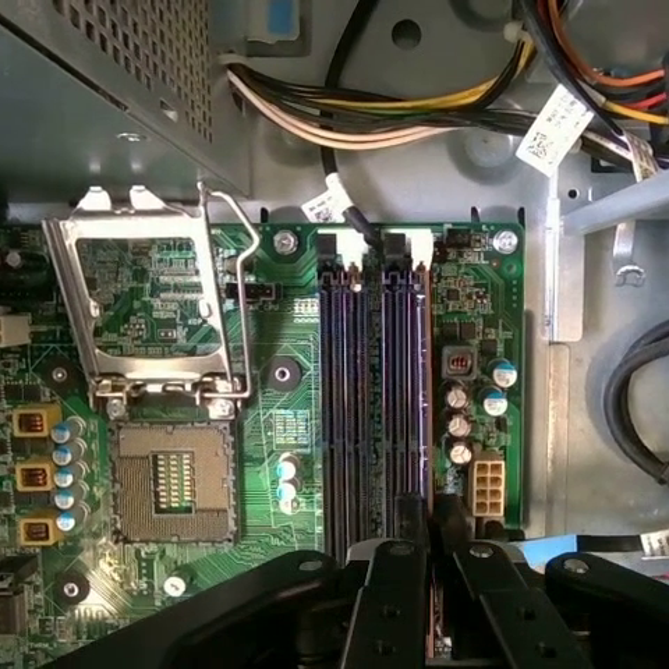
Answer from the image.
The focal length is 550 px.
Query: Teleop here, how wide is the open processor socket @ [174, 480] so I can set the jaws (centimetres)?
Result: 4
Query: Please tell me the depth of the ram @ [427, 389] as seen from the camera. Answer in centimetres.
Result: 17
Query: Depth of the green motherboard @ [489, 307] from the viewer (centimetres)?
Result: 18
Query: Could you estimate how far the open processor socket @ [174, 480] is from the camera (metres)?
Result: 0.19
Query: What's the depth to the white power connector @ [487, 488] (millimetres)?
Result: 177
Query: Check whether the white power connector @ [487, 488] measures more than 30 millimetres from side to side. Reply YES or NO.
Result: NO
